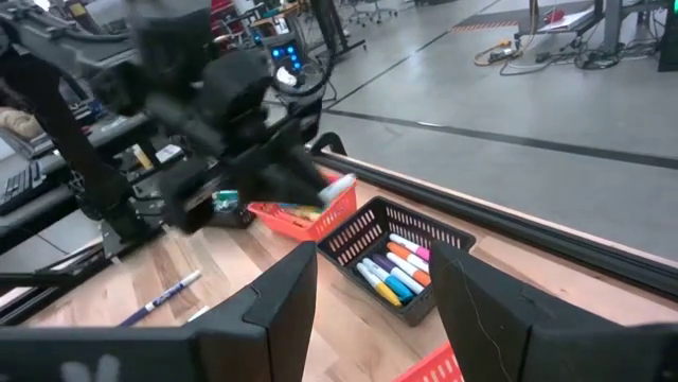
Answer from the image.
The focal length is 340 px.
For the gripper to distance itself from the purple marker at [379, 259], does it need to move left or right? -> left
the spot where the black basket at [358, 239] is: what camera-relative move (left/right, up/down, forward/back) gets the purple marker at [379, 259] there? (Unit: cm) -> left by 2.5 cm, then up by 2.2 cm, then forward by 2.3 cm
